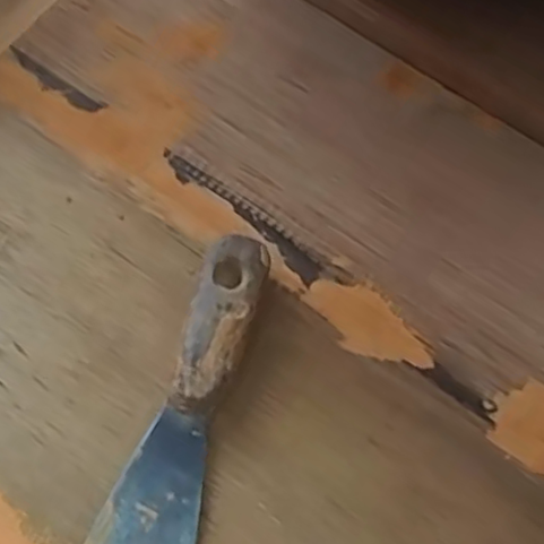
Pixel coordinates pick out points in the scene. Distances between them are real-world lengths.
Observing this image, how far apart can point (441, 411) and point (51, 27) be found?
0.27 meters

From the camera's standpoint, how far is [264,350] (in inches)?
12.40

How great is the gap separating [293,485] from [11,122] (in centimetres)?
21.3

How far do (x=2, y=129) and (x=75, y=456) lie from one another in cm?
16.0

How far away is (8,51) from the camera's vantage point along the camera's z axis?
35.2cm

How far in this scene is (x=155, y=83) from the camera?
0.36m

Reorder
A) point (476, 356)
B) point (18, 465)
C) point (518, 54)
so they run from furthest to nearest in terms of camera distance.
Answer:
point (518, 54) > point (476, 356) > point (18, 465)

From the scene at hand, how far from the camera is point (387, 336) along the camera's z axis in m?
0.33

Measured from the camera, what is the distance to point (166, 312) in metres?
0.31

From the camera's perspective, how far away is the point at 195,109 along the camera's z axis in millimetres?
355

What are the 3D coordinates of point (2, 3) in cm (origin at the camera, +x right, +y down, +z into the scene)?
(-14.5, -14.5, 37.1)

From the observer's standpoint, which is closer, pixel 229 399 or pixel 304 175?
pixel 229 399

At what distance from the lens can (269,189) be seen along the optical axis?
34.6cm

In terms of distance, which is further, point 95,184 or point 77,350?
point 95,184

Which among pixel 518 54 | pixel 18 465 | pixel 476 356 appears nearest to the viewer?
pixel 18 465

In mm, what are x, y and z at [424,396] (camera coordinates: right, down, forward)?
(64, 53, 318)

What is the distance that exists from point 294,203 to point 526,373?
12.7 centimetres

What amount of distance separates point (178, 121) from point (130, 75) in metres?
0.04

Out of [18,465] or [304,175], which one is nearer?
[18,465]

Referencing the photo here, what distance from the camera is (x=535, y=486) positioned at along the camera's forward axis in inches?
12.18

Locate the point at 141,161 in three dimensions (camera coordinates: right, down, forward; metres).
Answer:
(-0.063, -0.054, 0.342)

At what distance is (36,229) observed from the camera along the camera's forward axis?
320 mm

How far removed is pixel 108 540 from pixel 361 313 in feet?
0.48
